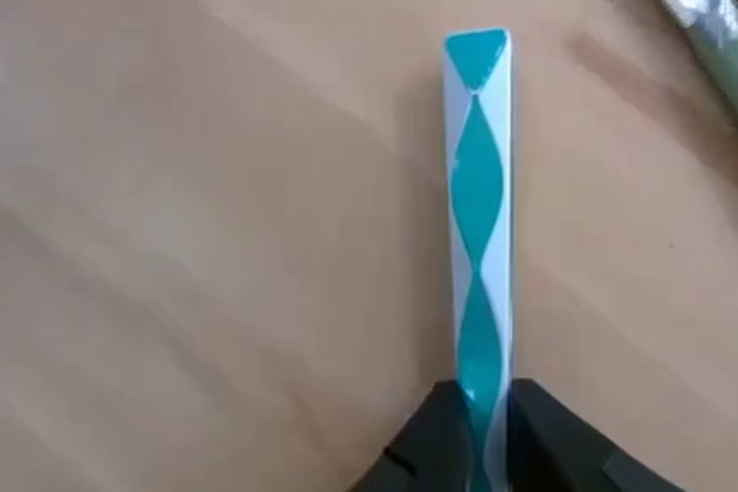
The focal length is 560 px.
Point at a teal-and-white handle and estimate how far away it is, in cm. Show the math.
Location: (480, 49)
Edge pixels: (456, 325), (511, 325)
Size in pixels = 511 − 456 = 55 px
Physical size ≈ 1.0 cm
Depth = focal length × physical size / size in pixels = 560 × 1.0 / 55 = 10.2 cm
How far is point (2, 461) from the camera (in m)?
0.106
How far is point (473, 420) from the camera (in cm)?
10.3
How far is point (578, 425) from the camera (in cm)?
8.4
